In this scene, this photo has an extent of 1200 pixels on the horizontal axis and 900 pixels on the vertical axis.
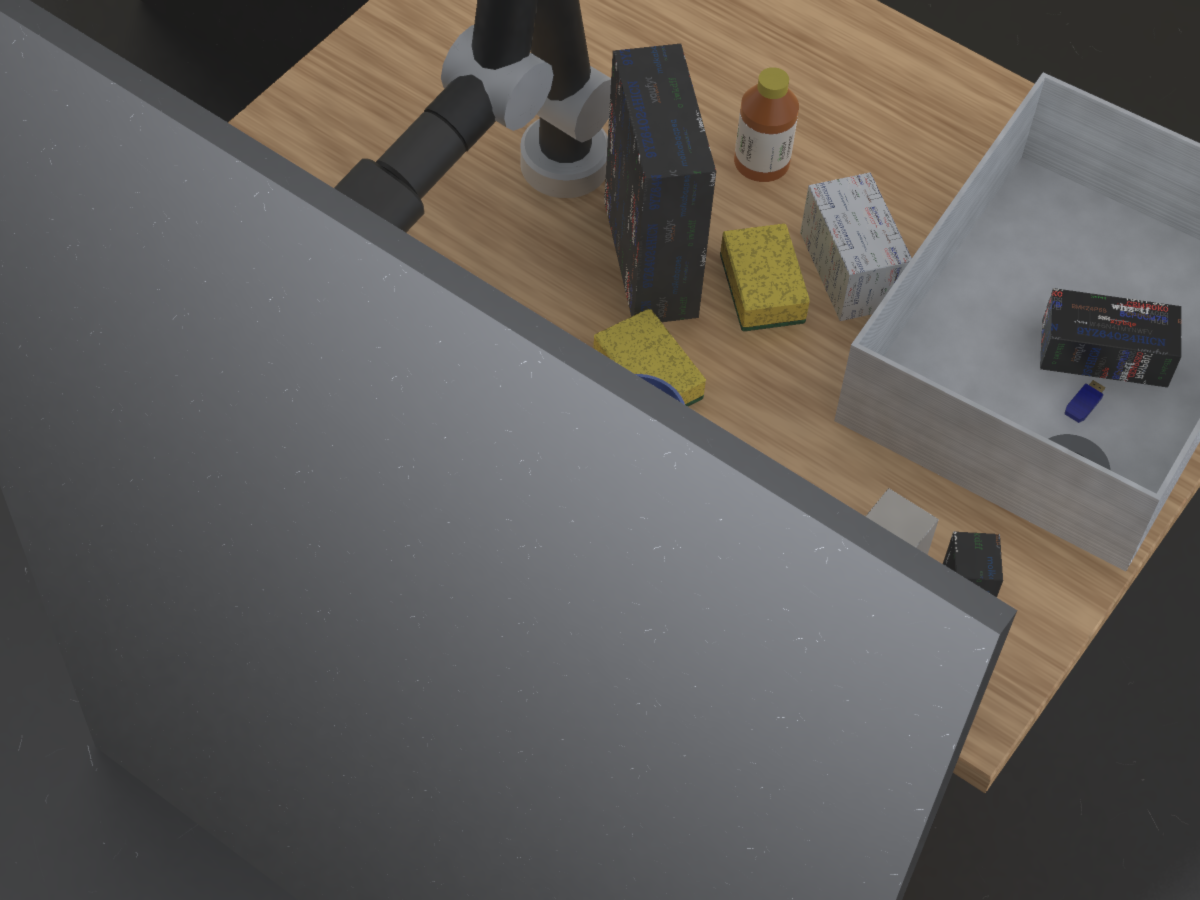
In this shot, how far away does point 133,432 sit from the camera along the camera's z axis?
1871 millimetres

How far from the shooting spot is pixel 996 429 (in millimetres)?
1885

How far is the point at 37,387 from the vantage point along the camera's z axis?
76.56 inches

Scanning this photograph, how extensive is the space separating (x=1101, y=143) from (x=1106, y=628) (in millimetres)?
944

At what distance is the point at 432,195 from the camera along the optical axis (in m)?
2.149

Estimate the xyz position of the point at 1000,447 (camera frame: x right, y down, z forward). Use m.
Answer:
(0.356, -0.002, 1.901)

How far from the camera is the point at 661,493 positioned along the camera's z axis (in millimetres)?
1360

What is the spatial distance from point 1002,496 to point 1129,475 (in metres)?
0.130

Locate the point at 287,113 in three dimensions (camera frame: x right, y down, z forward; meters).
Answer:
(-0.322, -0.346, 2.203)

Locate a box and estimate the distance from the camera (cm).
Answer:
[658, 181], 189.3 cm

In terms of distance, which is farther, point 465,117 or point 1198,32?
point 1198,32

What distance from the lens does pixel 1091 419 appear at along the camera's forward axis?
202.0 cm

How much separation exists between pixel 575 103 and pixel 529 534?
2.152 ft

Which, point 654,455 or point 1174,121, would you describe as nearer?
point 654,455

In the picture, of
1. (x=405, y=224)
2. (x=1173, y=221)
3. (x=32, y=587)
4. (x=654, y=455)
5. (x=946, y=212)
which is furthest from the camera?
(x=32, y=587)

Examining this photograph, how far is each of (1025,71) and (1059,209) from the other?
1.350 meters

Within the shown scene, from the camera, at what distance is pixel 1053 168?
2188 millimetres

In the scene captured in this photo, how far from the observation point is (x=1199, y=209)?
83.38 inches

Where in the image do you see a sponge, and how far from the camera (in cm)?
[651, 354], 200.9 cm
